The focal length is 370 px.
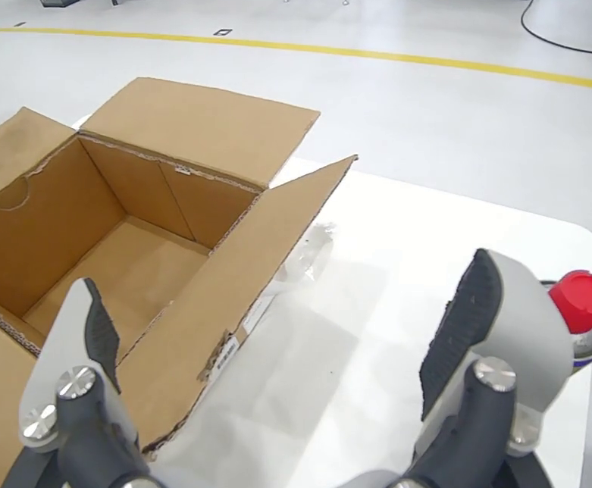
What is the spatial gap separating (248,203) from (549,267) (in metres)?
0.388

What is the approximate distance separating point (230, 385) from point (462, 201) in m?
0.413

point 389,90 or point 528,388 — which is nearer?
point 528,388

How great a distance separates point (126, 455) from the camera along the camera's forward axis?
0.215ft

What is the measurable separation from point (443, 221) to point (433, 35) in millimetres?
2536

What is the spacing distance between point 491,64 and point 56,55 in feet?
11.139

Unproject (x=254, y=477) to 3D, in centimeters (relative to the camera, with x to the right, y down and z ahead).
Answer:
(-4.3, 23.1, 34.2)

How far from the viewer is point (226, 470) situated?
34.7cm

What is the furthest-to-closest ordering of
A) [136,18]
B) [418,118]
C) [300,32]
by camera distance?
[136,18]
[300,32]
[418,118]

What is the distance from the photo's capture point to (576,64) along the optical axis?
6.796 ft

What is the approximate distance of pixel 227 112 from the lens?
0.429 meters

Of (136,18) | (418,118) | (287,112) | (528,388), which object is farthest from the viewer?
(136,18)

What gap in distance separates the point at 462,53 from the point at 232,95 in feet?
7.850

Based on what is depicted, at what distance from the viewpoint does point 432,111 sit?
6.225 ft

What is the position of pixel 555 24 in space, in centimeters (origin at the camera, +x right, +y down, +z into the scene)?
(180.3, -153.3, 247.4)

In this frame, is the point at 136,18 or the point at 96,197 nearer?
the point at 96,197

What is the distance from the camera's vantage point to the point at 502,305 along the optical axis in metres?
0.081

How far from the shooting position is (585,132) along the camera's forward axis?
5.366 ft

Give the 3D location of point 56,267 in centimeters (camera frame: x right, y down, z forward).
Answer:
(-34.7, 3.4, 50.4)

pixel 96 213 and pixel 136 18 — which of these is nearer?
pixel 96 213

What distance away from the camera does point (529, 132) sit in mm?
1689

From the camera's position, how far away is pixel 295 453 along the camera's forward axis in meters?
0.351
